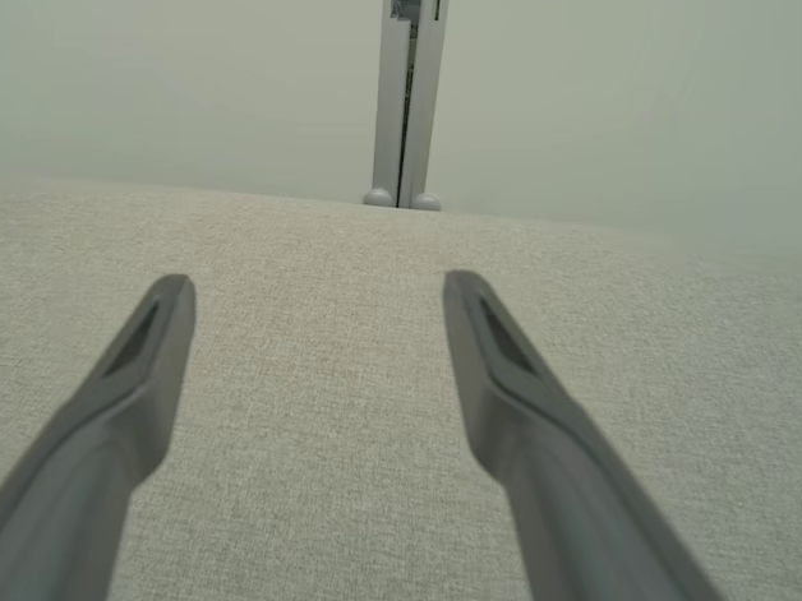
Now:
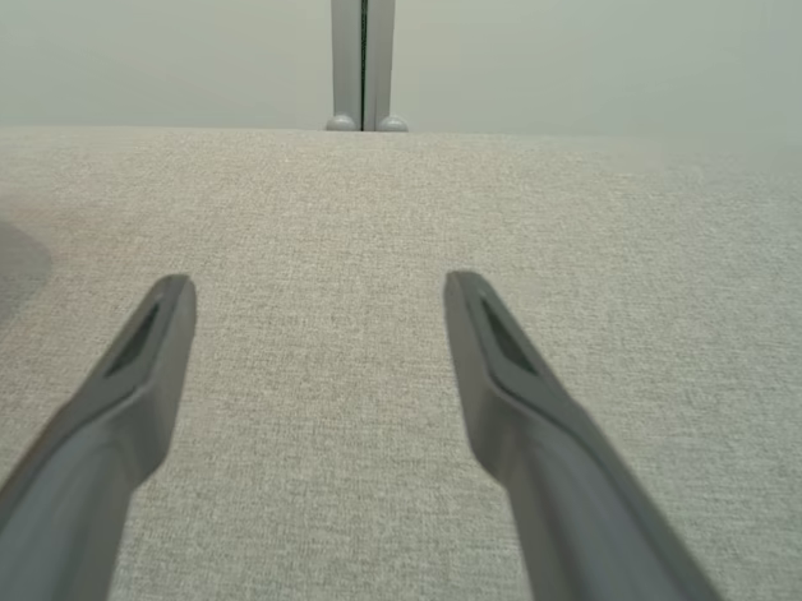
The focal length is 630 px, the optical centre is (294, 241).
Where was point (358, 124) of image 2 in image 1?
[394, 200]
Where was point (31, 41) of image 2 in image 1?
[97, 101]
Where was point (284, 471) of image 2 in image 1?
[347, 502]
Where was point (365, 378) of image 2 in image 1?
[417, 429]
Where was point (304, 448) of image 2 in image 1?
[364, 484]
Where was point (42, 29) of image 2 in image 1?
[109, 91]
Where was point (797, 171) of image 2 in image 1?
out of view
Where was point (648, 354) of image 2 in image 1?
[664, 427]
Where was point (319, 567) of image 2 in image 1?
[379, 583]
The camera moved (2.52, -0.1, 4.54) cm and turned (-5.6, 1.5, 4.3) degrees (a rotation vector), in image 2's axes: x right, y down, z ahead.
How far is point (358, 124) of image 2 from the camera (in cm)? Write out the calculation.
Match in image 1: (394, 200)
Lens distortion: small
Without the rotation = (394, 200) rotated by (5.6, -1.5, -4.3) degrees = (373, 131)
Disparity in x = 373 - 358 = 15 px
Pixels from centre = 373 - 294 = 79 px
Depth = (focal length * move right - pixels from centre * move ahead) / disparity = (630 * 2.52 - 79 * 4.54) / 15 = (1587.6 - 358.66) / 15 = 1228.94 / 15 = 81.9 cm
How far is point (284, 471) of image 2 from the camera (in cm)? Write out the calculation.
Match in image 1: (347, 502)
Lens distortion: small
Without the rotation = (347, 502) rotated by (5.6, -1.5, -4.3) degrees = (345, 428)
Disparity in x = 345 - 284 = 61 px
Pixels from centre = 345 - 294 = 51 px
Depth = (focal length * move right - pixels from centre * move ahead) / disparity = (630 * 2.52 - 51 * 4.54) / 61 = (1587.6 - 231.54) / 61 = 1356.06 / 61 = 22.2 cm
